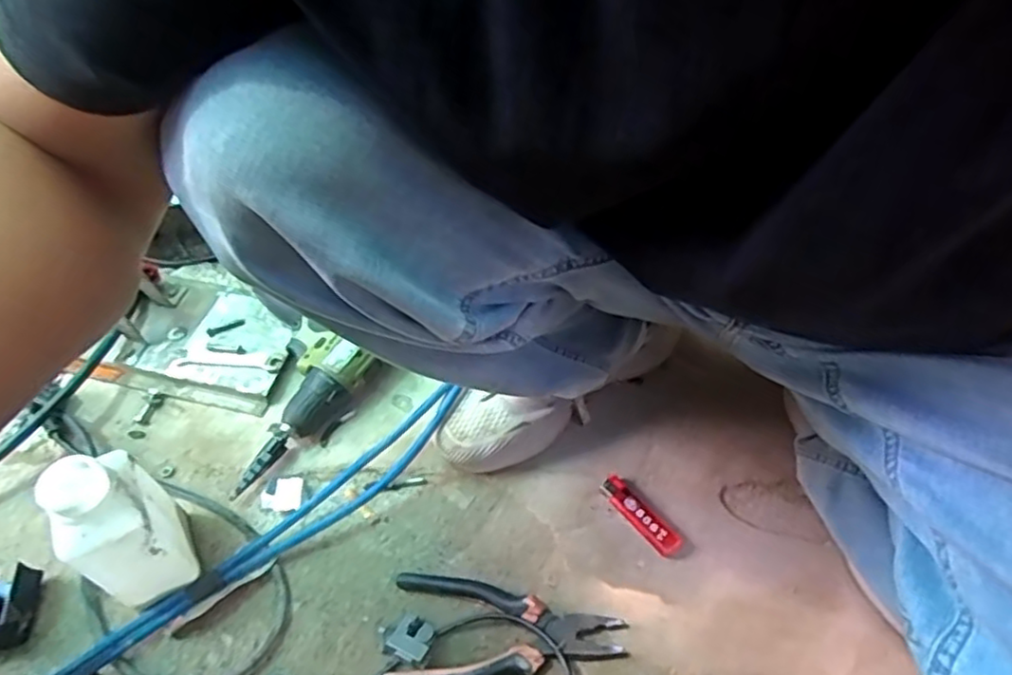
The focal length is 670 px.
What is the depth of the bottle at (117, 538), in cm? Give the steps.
Edge pixels: (68, 455), (147, 605)
Real size ≈ 13.7 cm
Size in pixels = √((147 − 68)² + (605 − 455)²) = 170 px
Distance = focal length × real size ÷ size in pixels = 670 × 13.7 ÷ 170 = 54.0 cm
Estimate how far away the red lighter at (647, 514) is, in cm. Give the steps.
Edge pixels: (605, 479), (680, 554)
Real size ≈ 9.8 cm
Size in pixels = √((680 − 605)² + (554 − 479)²) = 106 px
Distance = focal length × real size ÷ size in pixels = 670 × 9.8 ÷ 106 = 61.9 cm
